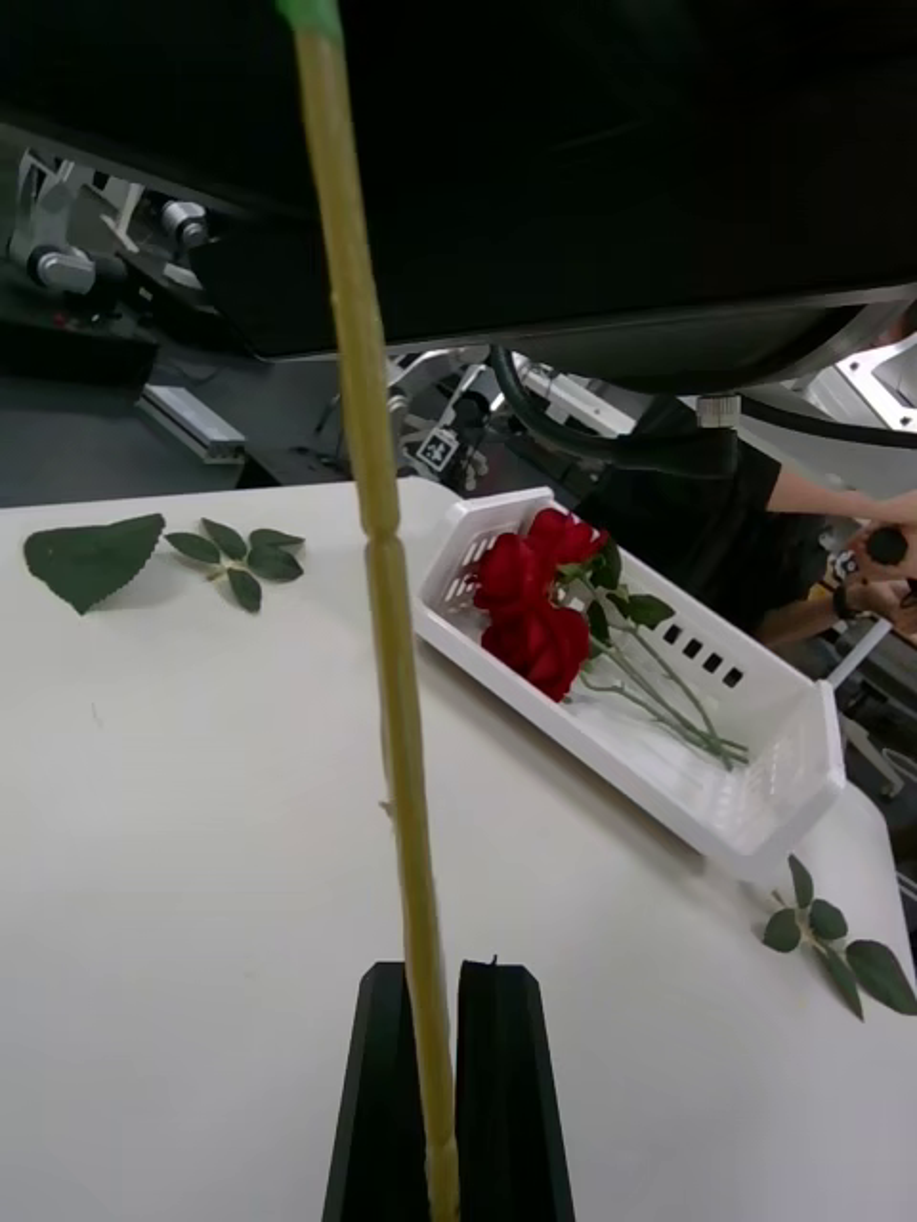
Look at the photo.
Give the 3D distance separating the flower at (549,646) and the white slotted box at (793,766).
=> 23.0 centimetres or so.
What's the minimum gripper opening that fits around the flower at (549,646)?
=> I'd put it at 6.7 centimetres.
